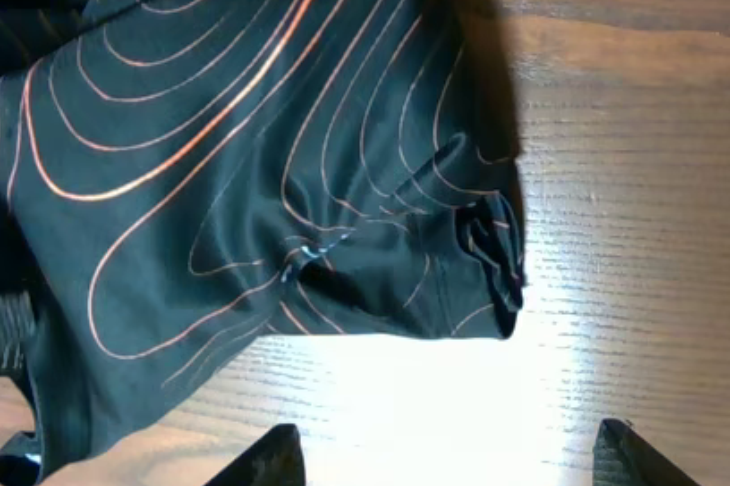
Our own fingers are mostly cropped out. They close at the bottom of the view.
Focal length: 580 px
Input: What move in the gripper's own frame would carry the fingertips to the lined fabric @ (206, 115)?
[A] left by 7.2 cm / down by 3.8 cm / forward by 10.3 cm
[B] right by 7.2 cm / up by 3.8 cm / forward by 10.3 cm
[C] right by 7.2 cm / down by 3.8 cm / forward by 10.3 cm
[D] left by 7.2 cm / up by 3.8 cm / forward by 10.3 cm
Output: [D] left by 7.2 cm / up by 3.8 cm / forward by 10.3 cm
